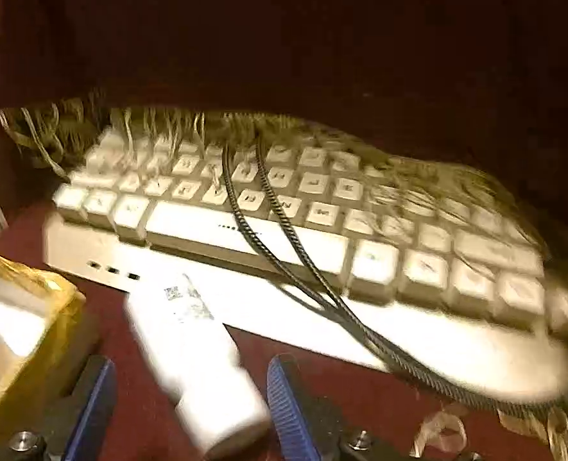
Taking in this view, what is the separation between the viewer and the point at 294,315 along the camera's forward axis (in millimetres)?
181

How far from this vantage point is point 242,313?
7.17 inches

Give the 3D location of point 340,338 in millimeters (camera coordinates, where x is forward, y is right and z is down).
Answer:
(173, 27, 48)

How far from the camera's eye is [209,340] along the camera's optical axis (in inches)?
5.55

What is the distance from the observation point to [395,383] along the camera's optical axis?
0.511 ft

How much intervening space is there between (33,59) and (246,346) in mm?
213

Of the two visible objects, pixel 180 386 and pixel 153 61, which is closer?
pixel 180 386

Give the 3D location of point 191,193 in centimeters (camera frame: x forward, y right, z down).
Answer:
(20.6, -4.9, -2.0)

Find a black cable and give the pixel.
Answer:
(363, 331)

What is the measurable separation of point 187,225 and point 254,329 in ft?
0.204

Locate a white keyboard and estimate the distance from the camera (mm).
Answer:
[273,239], 191 mm

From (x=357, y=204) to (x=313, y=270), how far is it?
4.6 centimetres

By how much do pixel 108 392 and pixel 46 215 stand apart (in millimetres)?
182

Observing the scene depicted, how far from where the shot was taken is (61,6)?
0.586ft

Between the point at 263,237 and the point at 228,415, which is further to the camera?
the point at 263,237

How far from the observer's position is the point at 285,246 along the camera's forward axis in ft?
0.614

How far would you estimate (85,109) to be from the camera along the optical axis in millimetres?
229

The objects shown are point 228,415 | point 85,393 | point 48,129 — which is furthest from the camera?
point 48,129

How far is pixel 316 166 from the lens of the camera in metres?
0.214
